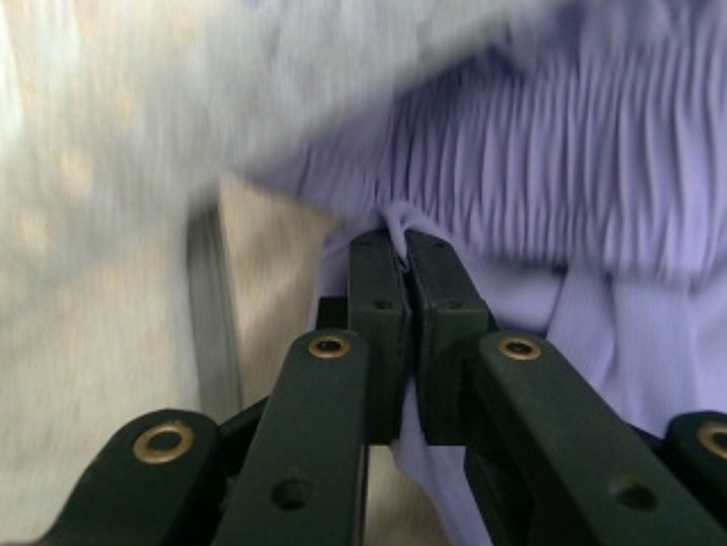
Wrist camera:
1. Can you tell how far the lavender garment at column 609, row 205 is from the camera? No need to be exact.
In camera coordinates, the lavender garment at column 609, row 205 has a depth of 5 in.
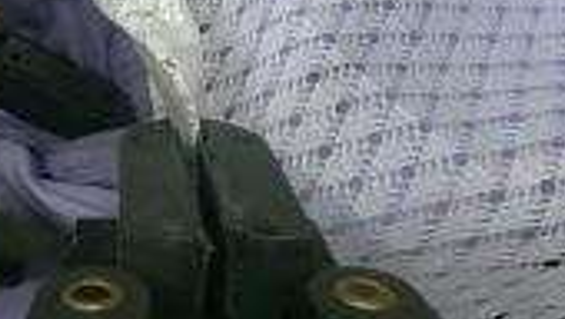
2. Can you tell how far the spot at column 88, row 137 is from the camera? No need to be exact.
In camera coordinates, the spot at column 88, row 137 has a depth of 7 in.
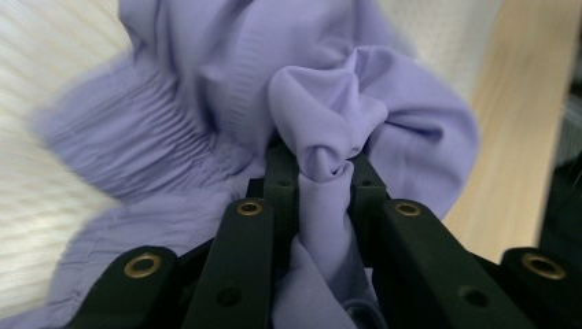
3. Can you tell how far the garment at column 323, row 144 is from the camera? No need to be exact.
In camera coordinates, the garment at column 323, row 144 has a depth of 3 in.
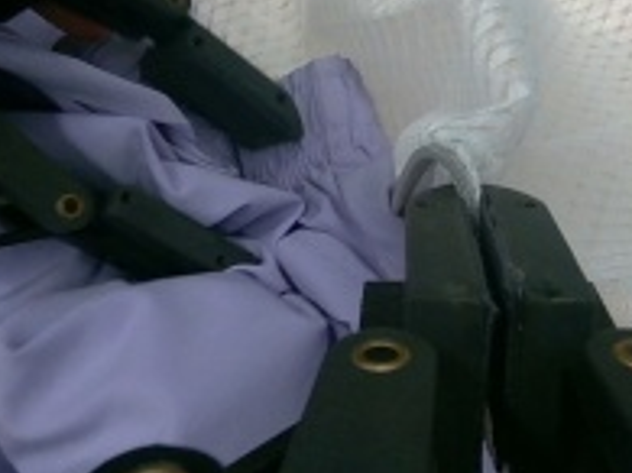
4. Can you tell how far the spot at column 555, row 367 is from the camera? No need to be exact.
In camera coordinates, the spot at column 555, row 367 has a depth of 3 in.
